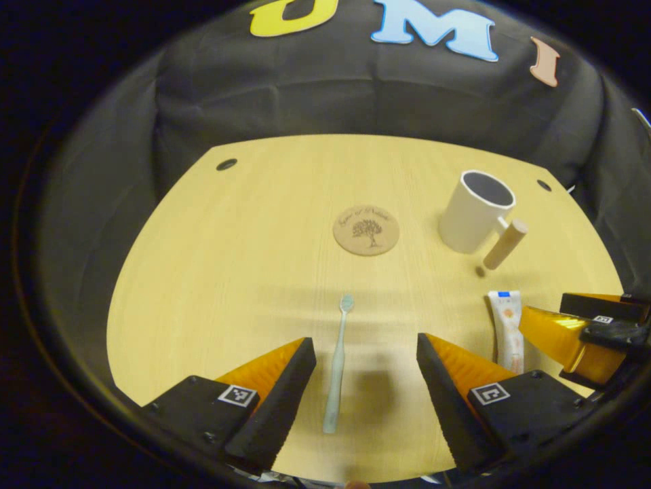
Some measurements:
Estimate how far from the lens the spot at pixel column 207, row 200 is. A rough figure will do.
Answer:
15 inches
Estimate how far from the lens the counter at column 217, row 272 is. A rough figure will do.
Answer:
11 inches
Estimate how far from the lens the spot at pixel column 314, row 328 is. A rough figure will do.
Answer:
9 inches
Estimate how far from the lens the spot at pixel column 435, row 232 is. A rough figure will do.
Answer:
12 inches
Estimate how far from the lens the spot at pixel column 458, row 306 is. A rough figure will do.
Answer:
9 inches
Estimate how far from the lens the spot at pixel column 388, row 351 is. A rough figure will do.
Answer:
8 inches
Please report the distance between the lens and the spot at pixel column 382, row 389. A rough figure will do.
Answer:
7 inches
